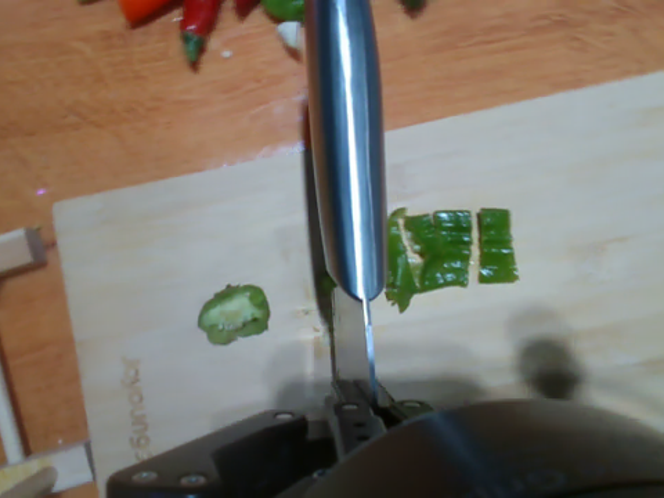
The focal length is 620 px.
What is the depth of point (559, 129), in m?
0.310
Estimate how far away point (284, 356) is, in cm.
30.9
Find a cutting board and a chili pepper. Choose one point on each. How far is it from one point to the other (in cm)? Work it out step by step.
Cutting board: pixel (569, 158), depth ≈ 30.7 cm
Chili pepper: pixel (498, 271), depth ≈ 30.2 cm
Offset across the image ≈ 6.6 cm
Depth offset = 30.7 − 30.2 = 0.5 cm
Distance = √(offset across the image² + depth offset²) = √(6.6² + 0.5²) = 6.6 cm
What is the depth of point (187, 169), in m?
0.337
